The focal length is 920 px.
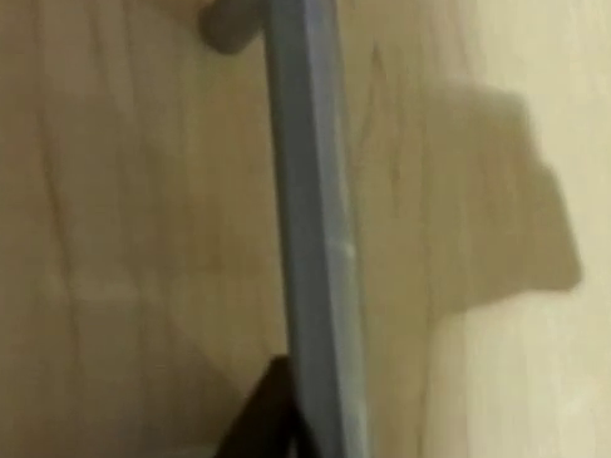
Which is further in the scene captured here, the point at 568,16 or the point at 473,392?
the point at 568,16

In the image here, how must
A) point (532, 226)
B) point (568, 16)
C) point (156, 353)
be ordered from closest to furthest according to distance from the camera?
1. point (156, 353)
2. point (532, 226)
3. point (568, 16)

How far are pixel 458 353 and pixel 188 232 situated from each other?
6.4 centimetres

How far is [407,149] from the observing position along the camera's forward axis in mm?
200

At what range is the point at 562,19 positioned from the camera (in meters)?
0.236

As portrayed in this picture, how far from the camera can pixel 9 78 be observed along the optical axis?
0.520 feet

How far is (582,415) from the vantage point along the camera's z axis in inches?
8.07

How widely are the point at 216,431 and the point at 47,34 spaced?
7.3 centimetres

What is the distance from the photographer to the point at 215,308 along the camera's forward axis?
6.47 inches

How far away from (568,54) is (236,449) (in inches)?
6.12

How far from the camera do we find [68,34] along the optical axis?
166 mm

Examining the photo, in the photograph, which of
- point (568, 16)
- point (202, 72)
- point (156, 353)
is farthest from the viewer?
point (568, 16)

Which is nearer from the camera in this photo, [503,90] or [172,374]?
[172,374]

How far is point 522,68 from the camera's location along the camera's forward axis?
0.735 ft

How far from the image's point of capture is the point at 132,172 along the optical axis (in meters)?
0.164

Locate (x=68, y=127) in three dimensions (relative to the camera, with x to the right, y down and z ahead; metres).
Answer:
(-0.040, -0.017, 0.161)

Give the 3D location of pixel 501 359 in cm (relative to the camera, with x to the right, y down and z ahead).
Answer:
(4.3, 2.9, 19.8)

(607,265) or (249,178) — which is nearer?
(249,178)

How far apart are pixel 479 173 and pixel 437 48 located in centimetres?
3.0

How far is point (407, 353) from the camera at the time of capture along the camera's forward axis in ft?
0.611

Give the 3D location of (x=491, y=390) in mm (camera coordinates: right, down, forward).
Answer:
(40, 35, 194)

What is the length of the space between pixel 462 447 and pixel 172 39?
0.099 m

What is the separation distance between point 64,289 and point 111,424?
2.3cm
